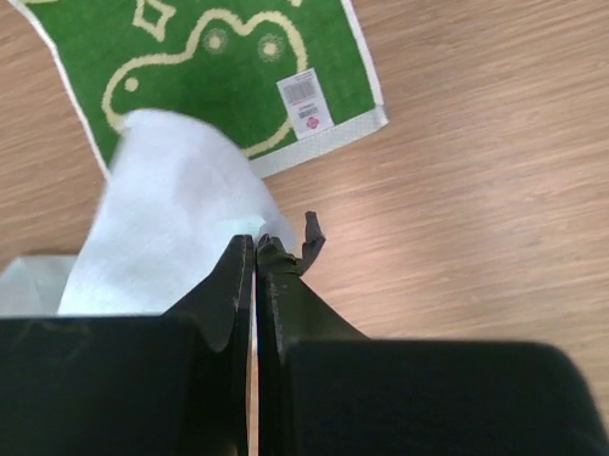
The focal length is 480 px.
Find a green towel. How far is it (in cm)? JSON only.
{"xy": [199, 5], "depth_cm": 37.2}
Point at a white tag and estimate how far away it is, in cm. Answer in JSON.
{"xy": [300, 90], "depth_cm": 36.5}
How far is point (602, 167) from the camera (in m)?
0.331
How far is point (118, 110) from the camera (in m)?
0.400
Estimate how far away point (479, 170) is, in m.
0.349
